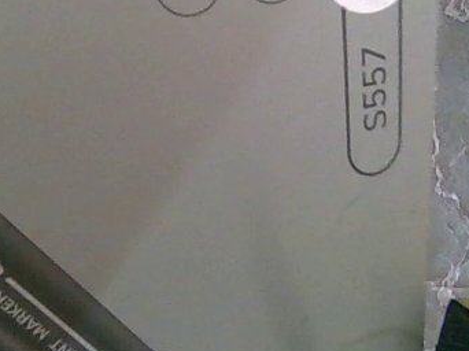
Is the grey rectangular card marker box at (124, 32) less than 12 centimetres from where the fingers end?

yes

